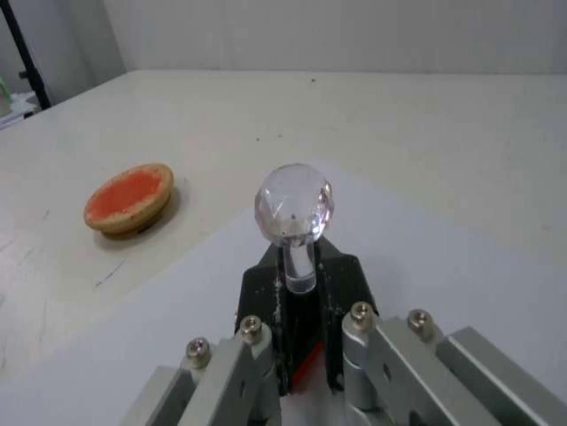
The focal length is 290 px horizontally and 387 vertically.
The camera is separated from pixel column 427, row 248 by 0.167 meters.
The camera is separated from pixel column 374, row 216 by 0.191 meters.
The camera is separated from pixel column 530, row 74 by 0.286 meters.
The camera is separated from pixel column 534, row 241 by 0.158 meters.
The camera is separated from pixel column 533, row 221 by 0.167 meters.
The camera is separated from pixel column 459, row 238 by 0.167 meters.
